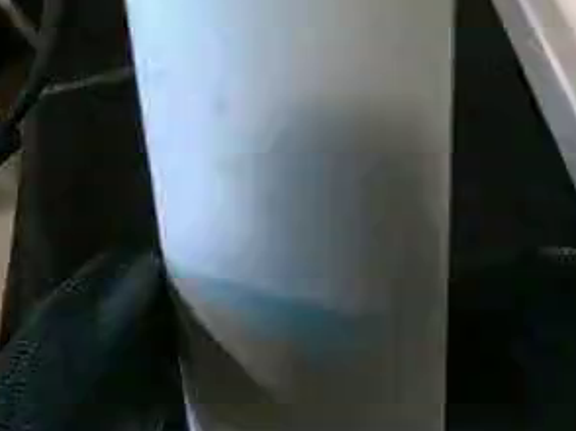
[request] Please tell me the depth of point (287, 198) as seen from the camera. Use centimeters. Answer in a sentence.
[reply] In camera coordinates, point (287, 198) has a depth of 8.4 centimeters.
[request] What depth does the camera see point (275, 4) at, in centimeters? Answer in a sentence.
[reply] The estimated depth of point (275, 4) from the camera is 8.0 centimeters.
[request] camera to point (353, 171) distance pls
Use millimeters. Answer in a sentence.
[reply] The range from the camera to point (353, 171) is 85 millimeters.
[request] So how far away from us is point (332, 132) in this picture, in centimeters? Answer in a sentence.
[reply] Seen from the camera, point (332, 132) lies at a depth of 8.4 centimeters.
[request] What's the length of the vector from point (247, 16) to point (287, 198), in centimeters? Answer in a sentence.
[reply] The distance of point (247, 16) from point (287, 198) is about 2.0 centimeters.
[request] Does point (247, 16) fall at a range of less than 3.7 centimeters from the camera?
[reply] No
